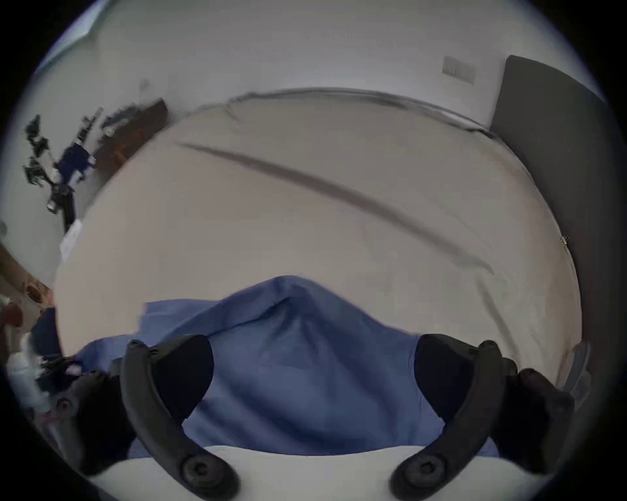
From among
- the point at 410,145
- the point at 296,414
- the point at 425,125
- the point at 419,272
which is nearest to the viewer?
the point at 296,414

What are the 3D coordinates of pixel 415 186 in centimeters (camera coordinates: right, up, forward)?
(17.1, 10.9, 26.9)

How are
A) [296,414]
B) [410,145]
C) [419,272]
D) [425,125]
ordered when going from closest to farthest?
[296,414], [419,272], [410,145], [425,125]

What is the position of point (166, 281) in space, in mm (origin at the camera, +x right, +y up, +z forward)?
(-221, -46, 219)

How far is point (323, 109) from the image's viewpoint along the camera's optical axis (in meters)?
0.484

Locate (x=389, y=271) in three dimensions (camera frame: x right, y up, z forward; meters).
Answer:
(0.087, -0.024, 0.201)

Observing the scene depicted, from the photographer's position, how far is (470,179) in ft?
0.905

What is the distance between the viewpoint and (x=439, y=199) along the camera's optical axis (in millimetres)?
251

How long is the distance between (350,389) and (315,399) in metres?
0.039

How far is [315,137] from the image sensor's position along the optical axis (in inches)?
14.61

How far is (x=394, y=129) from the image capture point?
0.386 meters

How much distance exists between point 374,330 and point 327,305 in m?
0.055

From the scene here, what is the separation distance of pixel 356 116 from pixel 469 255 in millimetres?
469

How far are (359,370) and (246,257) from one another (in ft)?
0.619

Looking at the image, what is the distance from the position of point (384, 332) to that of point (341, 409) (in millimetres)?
89

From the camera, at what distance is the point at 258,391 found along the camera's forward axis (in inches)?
6.30

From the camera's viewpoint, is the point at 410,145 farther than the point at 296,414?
Yes

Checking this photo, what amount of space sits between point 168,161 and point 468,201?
800 millimetres

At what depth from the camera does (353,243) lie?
0.224 m

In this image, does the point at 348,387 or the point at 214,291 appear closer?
the point at 348,387

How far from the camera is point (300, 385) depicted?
0.163 meters

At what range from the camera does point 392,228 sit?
230 mm

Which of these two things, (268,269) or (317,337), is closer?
(317,337)
